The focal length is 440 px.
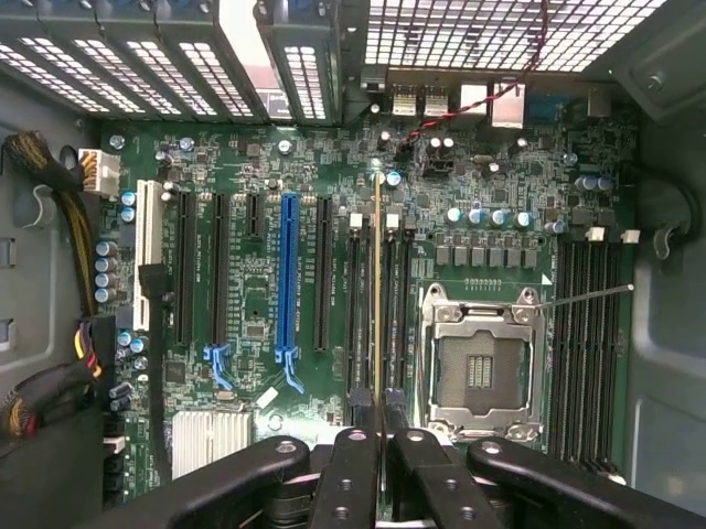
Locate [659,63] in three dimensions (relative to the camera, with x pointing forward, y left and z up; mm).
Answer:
(184, -132, 89)

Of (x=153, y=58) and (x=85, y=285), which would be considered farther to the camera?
(x=85, y=285)

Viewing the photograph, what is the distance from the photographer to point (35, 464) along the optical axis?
0.616 ft

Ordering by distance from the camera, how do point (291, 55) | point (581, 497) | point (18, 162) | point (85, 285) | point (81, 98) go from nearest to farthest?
point (581, 497)
point (291, 55)
point (18, 162)
point (81, 98)
point (85, 285)

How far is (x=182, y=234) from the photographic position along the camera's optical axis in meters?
0.251

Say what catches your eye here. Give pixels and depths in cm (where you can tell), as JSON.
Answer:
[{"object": "motherboard", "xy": [259, 297], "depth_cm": 25.9}, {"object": "ram", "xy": [377, 289]}, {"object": "empty socket", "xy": [483, 358], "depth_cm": 25.8}]

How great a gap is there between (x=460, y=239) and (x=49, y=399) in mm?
225

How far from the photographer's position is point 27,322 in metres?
0.214

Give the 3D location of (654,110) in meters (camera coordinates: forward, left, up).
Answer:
(0.205, -0.145, 0.076)

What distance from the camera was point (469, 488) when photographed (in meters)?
0.083

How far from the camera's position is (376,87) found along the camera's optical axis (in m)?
0.234

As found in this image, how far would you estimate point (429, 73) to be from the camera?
0.226m

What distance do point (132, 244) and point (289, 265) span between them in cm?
9.4

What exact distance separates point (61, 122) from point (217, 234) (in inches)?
3.99

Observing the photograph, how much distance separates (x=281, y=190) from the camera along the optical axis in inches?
10.18

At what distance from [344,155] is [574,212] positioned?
0.457ft

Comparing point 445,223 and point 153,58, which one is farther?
point 445,223

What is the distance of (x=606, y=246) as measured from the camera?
0.256m
